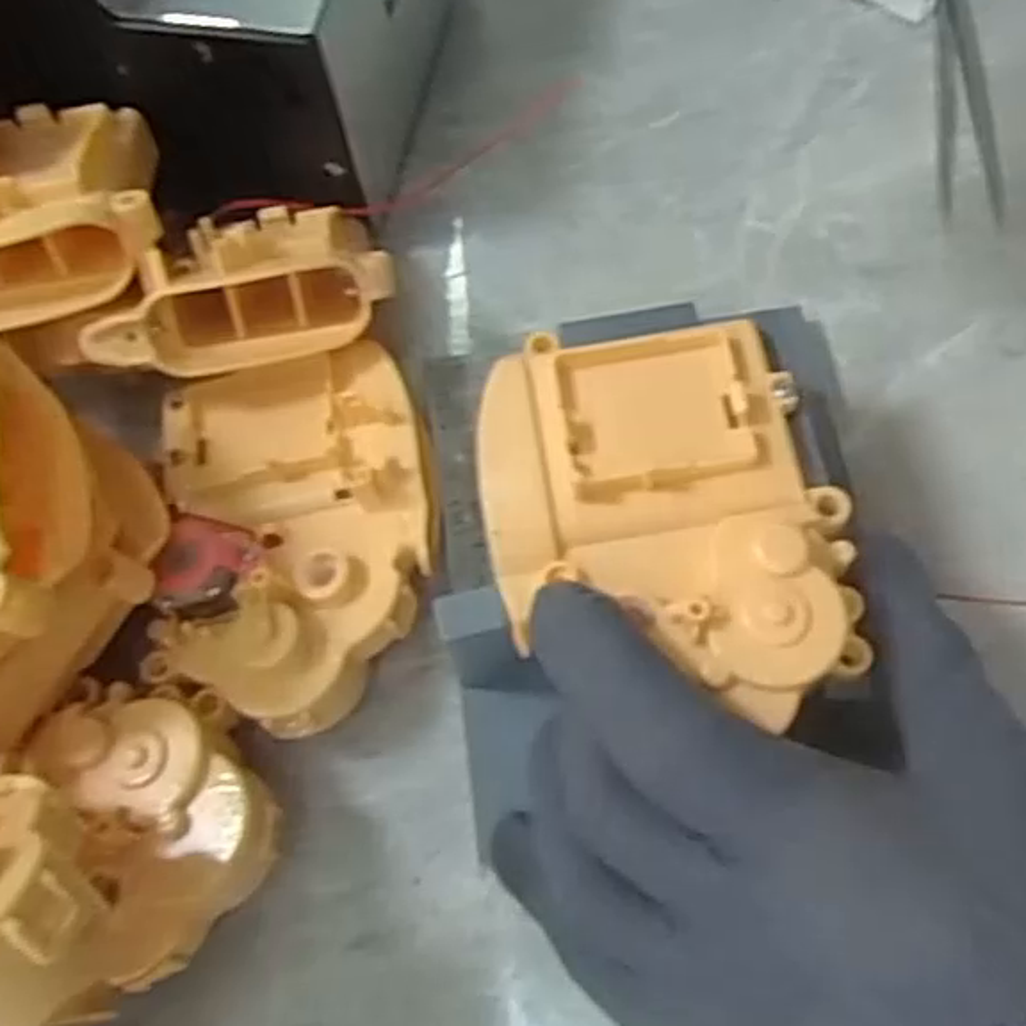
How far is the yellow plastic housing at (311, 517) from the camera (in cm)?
25.9
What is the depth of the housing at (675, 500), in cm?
22.2
